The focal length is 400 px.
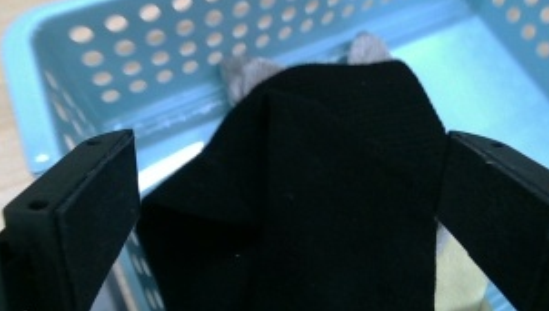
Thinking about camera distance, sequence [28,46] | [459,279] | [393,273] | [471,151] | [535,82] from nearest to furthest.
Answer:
[471,151] → [28,46] → [393,273] → [459,279] → [535,82]

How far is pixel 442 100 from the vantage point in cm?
25.5

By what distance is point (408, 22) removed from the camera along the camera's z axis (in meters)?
0.275

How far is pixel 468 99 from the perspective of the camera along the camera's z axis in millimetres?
259

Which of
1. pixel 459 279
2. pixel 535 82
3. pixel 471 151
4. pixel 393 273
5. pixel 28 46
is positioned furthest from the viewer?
pixel 535 82

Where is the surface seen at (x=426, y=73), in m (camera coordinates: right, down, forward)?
(0.100, -0.054, 0.262)

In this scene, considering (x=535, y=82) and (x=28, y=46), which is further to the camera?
(x=535, y=82)

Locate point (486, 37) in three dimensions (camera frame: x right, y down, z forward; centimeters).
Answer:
(14.9, -8.3, 27.9)

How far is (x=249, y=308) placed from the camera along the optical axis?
0.531 ft

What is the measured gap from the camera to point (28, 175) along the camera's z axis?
0.680 feet

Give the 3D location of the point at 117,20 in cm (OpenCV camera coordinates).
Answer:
(-6.7, -5.8, 16.6)

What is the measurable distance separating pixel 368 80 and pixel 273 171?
0.076 meters

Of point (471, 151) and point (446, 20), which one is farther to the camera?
point (446, 20)

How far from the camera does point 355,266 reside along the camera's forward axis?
0.169m

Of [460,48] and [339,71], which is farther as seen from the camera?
[460,48]

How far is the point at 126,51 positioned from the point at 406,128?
141mm

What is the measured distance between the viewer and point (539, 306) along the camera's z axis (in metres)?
0.074

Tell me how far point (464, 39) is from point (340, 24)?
9.3 cm

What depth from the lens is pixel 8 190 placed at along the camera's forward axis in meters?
0.203

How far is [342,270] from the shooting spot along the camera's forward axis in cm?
16.7

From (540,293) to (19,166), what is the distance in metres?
0.232

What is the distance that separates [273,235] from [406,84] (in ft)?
0.360

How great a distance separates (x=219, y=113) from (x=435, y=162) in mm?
120
